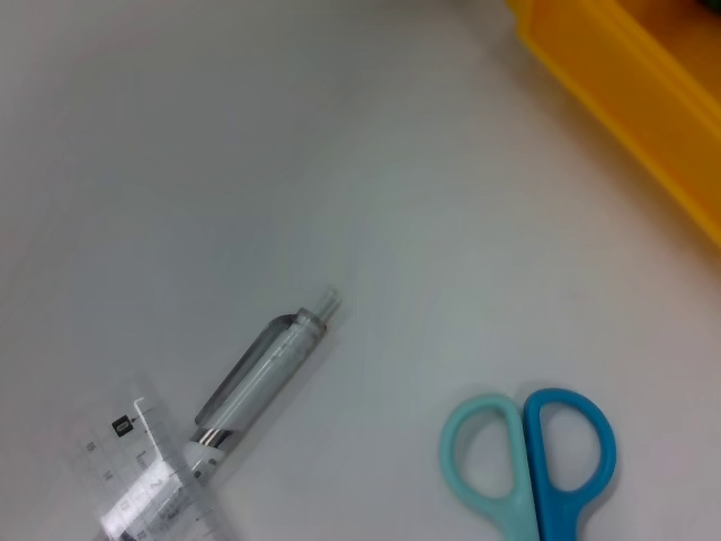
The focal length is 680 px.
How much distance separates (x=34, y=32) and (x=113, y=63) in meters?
0.036

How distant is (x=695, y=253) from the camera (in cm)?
22.9

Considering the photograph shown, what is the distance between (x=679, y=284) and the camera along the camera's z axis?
0.226 m

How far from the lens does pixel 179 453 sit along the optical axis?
0.710 ft

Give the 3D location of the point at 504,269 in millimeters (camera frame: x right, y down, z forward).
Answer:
(46, -1, 230)

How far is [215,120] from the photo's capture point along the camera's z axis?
25.0 centimetres

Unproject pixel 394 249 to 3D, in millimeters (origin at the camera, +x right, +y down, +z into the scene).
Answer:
(9, -8, 234)

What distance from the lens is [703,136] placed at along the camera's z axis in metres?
0.187

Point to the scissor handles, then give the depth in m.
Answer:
[531,455], 0.209 m

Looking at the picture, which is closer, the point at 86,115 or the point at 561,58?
the point at 561,58

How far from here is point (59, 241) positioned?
0.785 ft

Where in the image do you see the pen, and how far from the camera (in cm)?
(254, 372), 21.8 cm

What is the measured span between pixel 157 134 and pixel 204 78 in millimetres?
28

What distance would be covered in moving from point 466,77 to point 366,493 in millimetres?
150

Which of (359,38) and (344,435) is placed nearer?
(344,435)

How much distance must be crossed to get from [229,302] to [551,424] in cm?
11.2

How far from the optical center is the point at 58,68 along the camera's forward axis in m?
0.259

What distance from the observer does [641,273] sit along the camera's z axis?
0.228 metres
